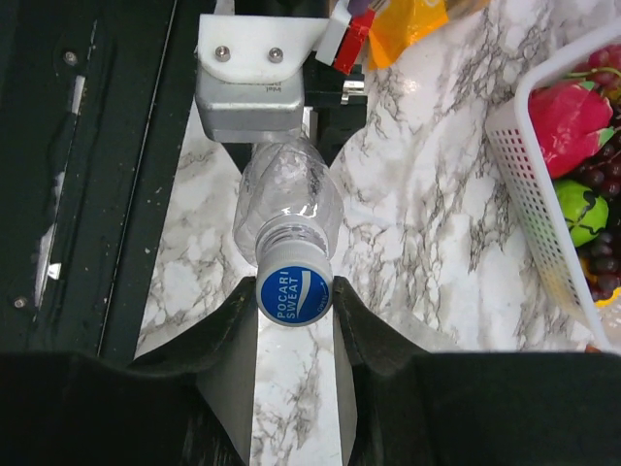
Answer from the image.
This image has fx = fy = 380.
Estimate how far from the lens pixel column 272, row 68 is. Tell me briefly.
Pixel column 272, row 68 is at a depth of 14.4 centimetres.
Estimate how far from the lens pixel column 439, row 198 is. Tell me briefly.
Pixel column 439, row 198 is at a depth of 47.2 centimetres.
Estimate how far from the lens pixel column 402, row 324 is. Tell me briefly.
Pixel column 402, row 324 is at a depth of 47.9 centimetres.
Estimate how far from the lens pixel column 412, row 135 is. Tell me briefly.
Pixel column 412, row 135 is at a depth of 45.4 centimetres.
Estimate how far from the lens pixel column 365, row 291 is. Tell me briefly.
Pixel column 365, row 291 is at a depth of 46.2 centimetres.
Estimate how far from the lens pixel column 499, row 233 is. Tell me briefly.
Pixel column 499, row 233 is at a depth of 50.0 centimetres.
How far off is pixel column 168, row 383 from whoever took this picture? Tell me briefly.
The estimated depth of pixel column 168, row 383 from the camera is 4.8 centimetres.
How far is pixel column 439, row 198 located from pixel column 168, row 383? Tell me briefly.
As the crow flies, pixel column 439, row 198 to pixel column 168, row 383 is 46.4 centimetres.
